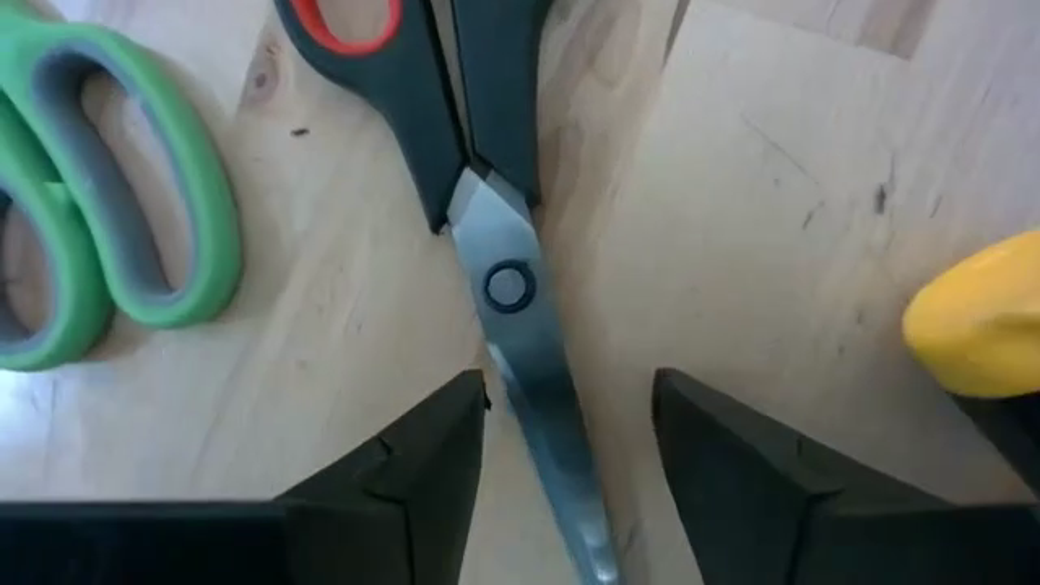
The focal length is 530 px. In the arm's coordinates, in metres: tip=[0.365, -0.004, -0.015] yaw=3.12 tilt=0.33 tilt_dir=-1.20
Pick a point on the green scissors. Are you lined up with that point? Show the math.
Green scissors: at (99, 212)
Spot straight below the gripper: (573, 389)
Error right in the picture: about -0.102 m
Error up in the picture: about 0.037 m
Picture right, in the arm's axes = (cos(yaw), sin(yaw)) = (cos(3.12), sin(3.12)) = (-1.000, 0.022)
Picture up, in the arm's axes = (-sin(yaw), cos(yaw)) = (-0.022, -1.000)
Move = error right * picture right + error up * picture up = -0.102 * (-1.000, 0.022) + 0.037 * (-0.022, -1.000) = (0.101, -0.039) m
New position = tip + move = (0.365, -0.004) + (0.101, -0.039) = (0.466, -0.043) m
Length of the move = sqrt(0.101^2 + (-0.039)^2) = 0.108 m
Lined up (within 0.02 m)? 0.108 >= 0.02, so no
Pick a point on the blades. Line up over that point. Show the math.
Blades: at (545, 382)
Spot straight below the gripper: (573, 389)
Error right in the picture: about -0.005 m
Error up in the picture: about 0.002 m
Picture right, in the arm's axes = (cos(yaw), sin(yaw)) = (cos(3.12), sin(3.12)) = (-1.000, 0.022)
Picture up, in the arm's axes = (-sin(yaw), cos(yaw)) = (-0.022, -1.000)
Move = error right * picture right + error up * picture up = -0.005 * (-1.000, 0.022) + 0.002 * (-0.022, -1.000) = (0.005, -0.002) m
New position = tip + move = (0.365, -0.004) + (0.005, -0.002) = (0.370, -0.006) m
Length of the move = sqrt(0.005^2 + (-0.002)^2) = 0.005 m
Lined up to begin with (within 0.02 m)? 0.005 < 0.02, so yes
